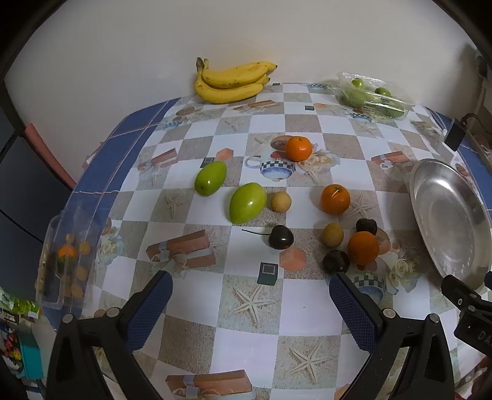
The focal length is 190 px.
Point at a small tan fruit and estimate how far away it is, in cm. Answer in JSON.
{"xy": [280, 202], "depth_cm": 21.7}
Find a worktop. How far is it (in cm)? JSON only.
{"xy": [197, 335], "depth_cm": 17.1}
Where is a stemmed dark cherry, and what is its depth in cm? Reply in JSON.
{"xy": [280, 236], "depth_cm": 19.8}
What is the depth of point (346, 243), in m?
0.197
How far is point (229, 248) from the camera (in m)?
0.218
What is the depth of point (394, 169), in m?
0.234
